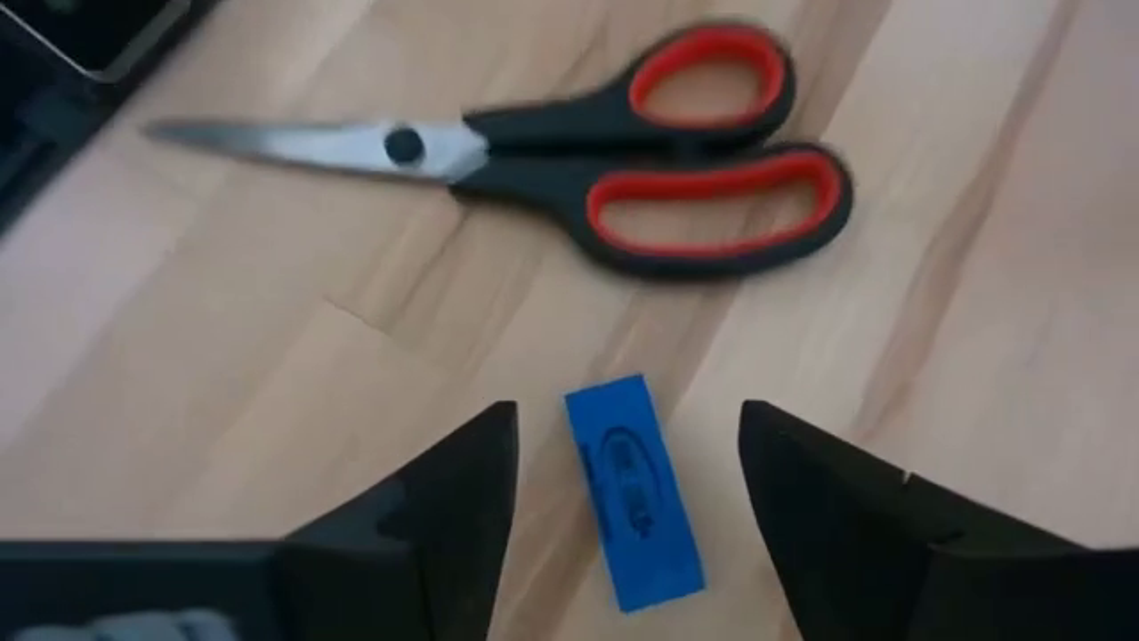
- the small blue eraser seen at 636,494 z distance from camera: 12.7 centimeters
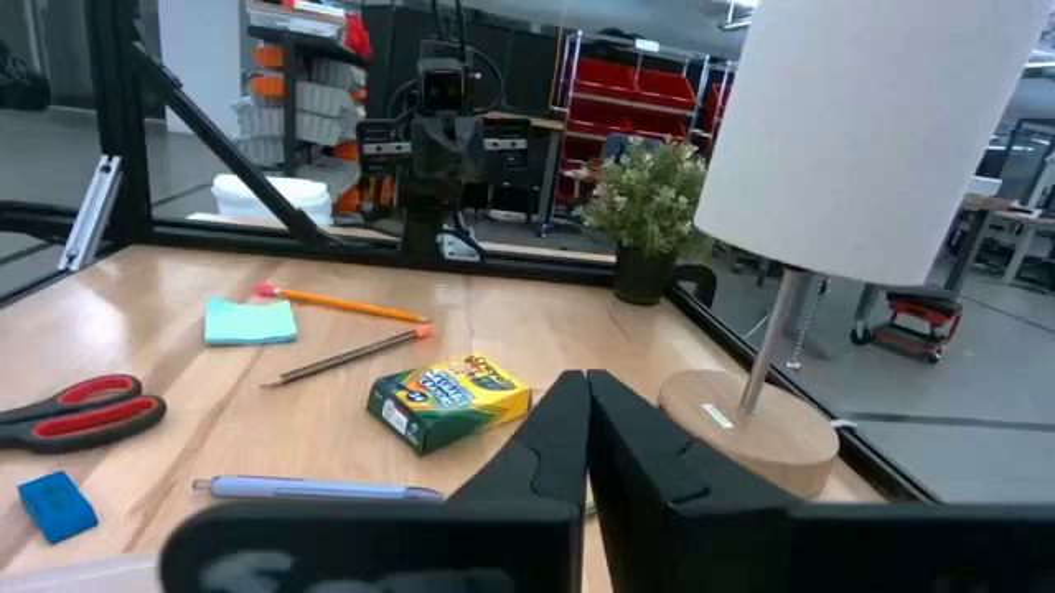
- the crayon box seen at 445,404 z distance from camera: 38.6 centimeters
